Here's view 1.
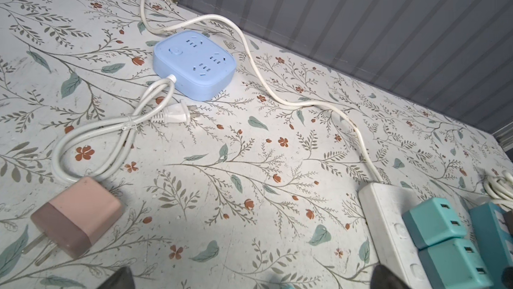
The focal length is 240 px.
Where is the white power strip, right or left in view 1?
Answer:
Right
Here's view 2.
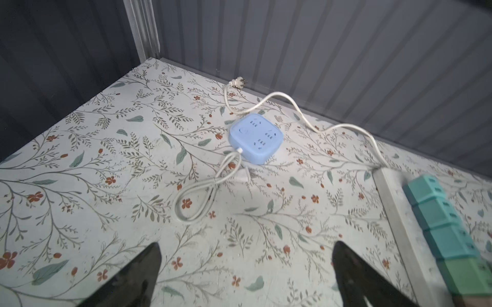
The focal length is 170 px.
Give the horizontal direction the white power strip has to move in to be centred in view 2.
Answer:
Left
